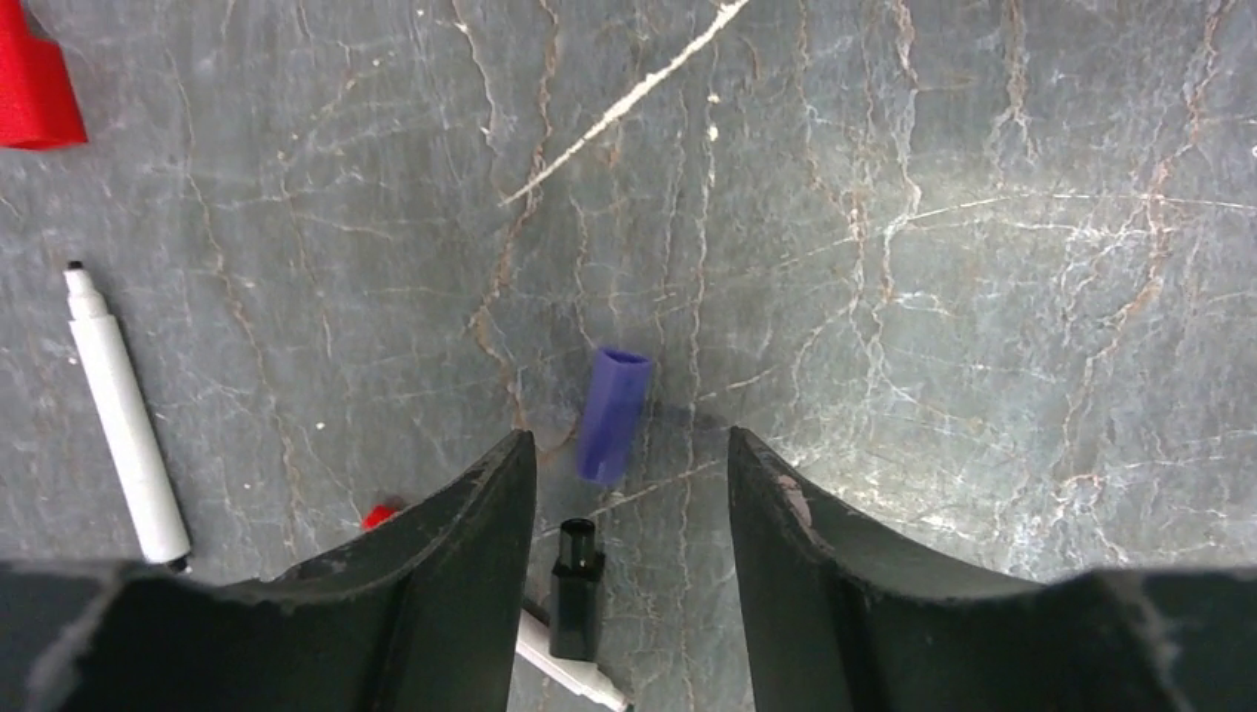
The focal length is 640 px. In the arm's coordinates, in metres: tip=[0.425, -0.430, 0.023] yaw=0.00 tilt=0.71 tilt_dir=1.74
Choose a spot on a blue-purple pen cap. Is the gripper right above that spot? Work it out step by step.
Blue-purple pen cap: pixel (621, 370)
Spot straight below the gripper: (630, 436)
Gap right in the picture ~ -0.001 m
Gap up in the picture ~ 0.017 m
Picture right, in the arm's axes = (cos(yaw), sin(yaw)) = (cos(0.00), sin(0.00)) = (1.000, 0.000)
Picture up, in the arm's axes = (-sin(yaw), cos(yaw)) = (0.000, 1.000)
Move = gap right * picture right + gap up * picture up = -0.001 * (1.000, 0.000) + 0.017 * (0.000, 1.000) = (-0.001, 0.017) m
Target = tip + move = (0.425, -0.430) + (-0.001, 0.017) = (0.424, -0.413) m
Length of the move = sqrt((-0.001)**2 + 0.017**2) = 0.017 m
Lined up (within 0.02 m)? 0.017 < 0.02, so yes
